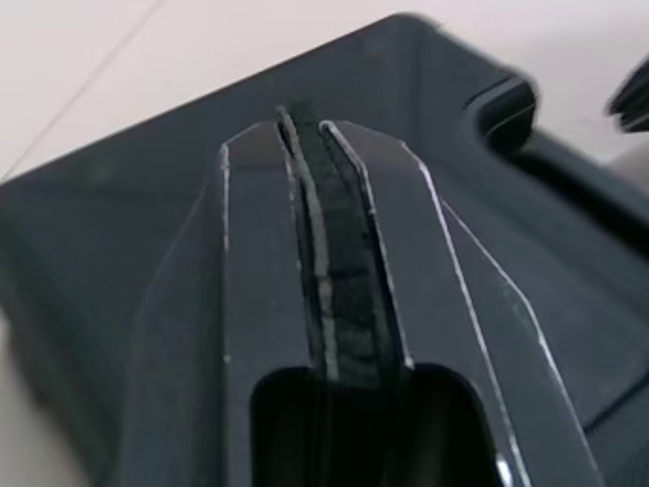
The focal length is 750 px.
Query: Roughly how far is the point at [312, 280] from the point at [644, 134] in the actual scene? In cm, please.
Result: 31.7 cm
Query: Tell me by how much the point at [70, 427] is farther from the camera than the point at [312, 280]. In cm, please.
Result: 13.0 cm
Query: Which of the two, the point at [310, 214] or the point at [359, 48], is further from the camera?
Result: the point at [359, 48]
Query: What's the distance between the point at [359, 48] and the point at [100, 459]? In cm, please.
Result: 17.3 cm
